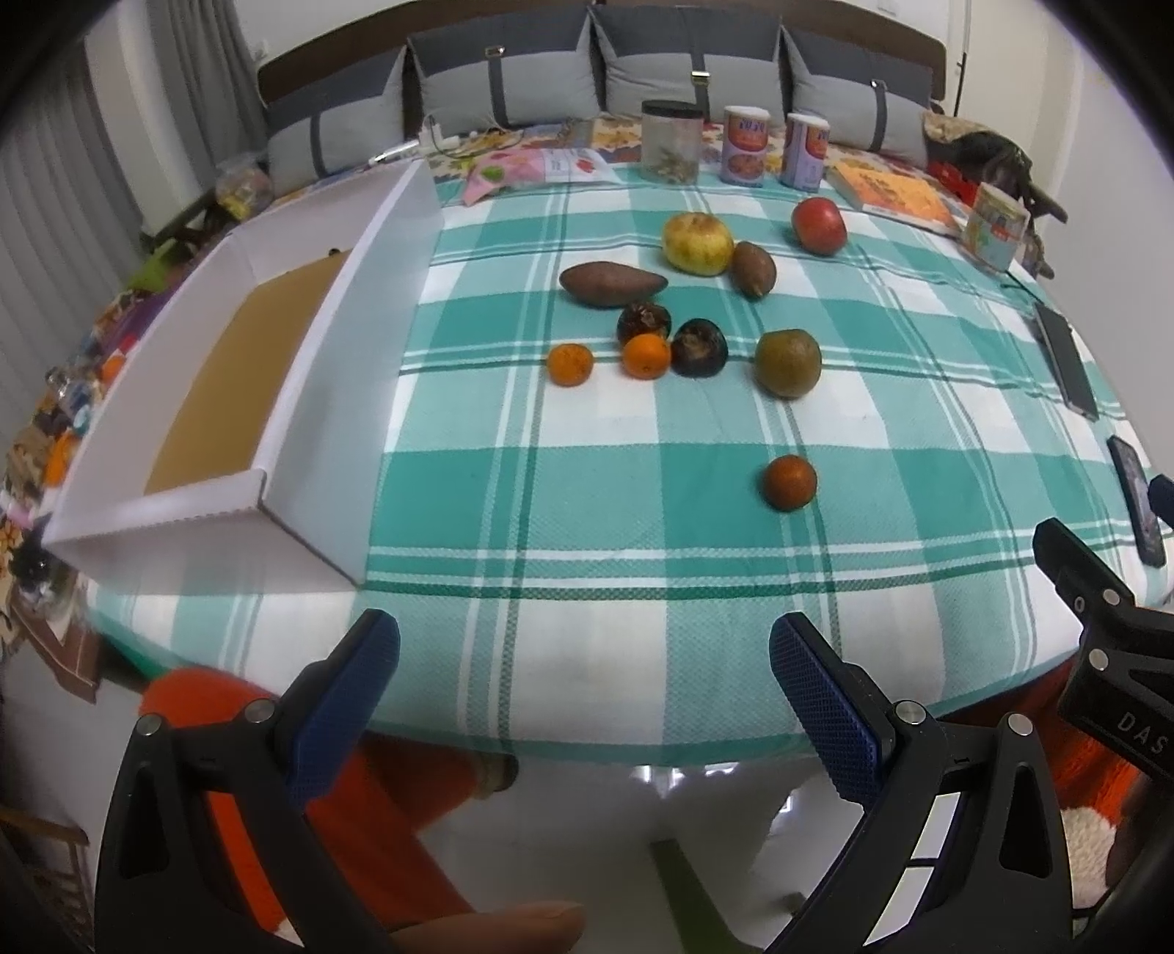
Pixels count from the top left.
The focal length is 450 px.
**To centre the smaller brown fruit seen at (789, 478) in the shot, which way should the camera pan, left or right?**
Right

**Was the camera aimed too far right to have the smaller brown fruit seen at (789, 478) centred?**
No

